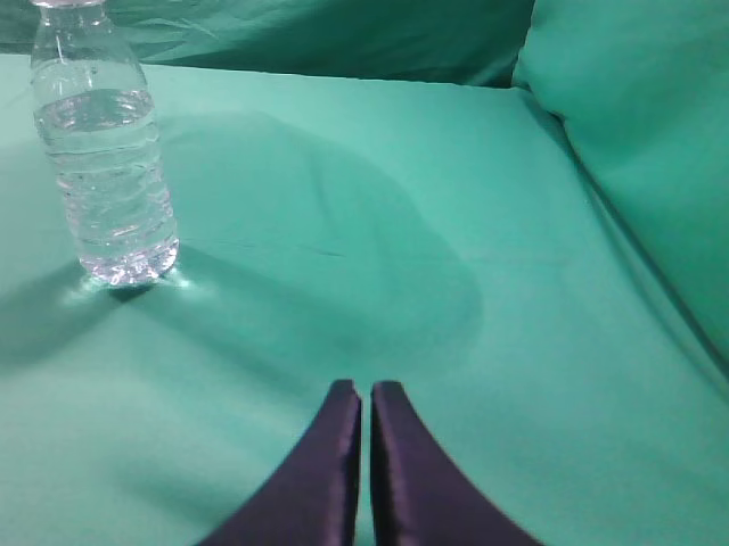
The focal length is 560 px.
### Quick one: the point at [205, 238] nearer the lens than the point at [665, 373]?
No.

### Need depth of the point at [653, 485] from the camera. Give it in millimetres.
260

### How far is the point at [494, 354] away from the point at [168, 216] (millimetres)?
213

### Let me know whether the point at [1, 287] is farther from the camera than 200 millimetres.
Yes.

